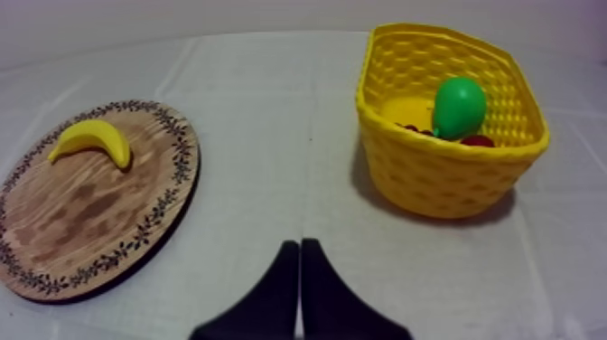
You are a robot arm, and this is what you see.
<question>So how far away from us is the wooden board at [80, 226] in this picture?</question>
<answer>30.5 centimetres</answer>
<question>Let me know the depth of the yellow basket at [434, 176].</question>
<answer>26.2 centimetres</answer>
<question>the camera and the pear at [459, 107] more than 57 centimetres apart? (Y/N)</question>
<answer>N</answer>
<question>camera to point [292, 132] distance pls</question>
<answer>40.1 centimetres</answer>
